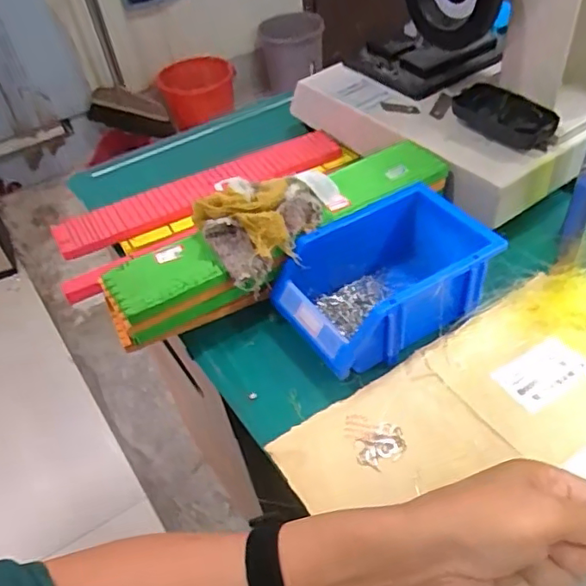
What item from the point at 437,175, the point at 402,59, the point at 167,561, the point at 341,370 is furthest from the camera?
the point at 402,59

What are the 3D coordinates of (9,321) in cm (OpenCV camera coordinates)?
(-84.1, 9.6, 176.4)

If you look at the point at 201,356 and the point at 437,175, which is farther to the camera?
the point at 437,175

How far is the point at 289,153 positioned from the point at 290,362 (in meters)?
0.33

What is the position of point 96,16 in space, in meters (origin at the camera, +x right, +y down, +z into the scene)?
(-0.781, -1.084, 2.556)

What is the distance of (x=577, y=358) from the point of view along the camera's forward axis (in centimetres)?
48.5

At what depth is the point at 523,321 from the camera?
0.52 m

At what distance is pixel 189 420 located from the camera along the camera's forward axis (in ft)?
4.45

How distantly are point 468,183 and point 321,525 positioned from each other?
403mm

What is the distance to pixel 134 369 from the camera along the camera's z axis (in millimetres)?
1571

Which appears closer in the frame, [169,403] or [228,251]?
[228,251]

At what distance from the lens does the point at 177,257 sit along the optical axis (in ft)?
1.82

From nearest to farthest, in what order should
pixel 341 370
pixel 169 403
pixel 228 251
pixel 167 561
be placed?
pixel 167 561 → pixel 341 370 → pixel 228 251 → pixel 169 403

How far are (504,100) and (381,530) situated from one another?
0.51m

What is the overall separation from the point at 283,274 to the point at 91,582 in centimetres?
30.2

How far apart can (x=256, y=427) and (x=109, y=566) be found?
0.17 metres

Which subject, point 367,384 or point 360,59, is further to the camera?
point 360,59

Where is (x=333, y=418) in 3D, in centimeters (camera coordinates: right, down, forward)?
(3.4, 10.5, 46.5)

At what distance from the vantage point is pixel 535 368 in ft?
1.59

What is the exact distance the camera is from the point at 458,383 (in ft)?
1.57

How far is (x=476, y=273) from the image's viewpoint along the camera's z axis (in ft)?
1.61

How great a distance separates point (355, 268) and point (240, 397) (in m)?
0.17

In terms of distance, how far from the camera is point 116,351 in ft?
5.52
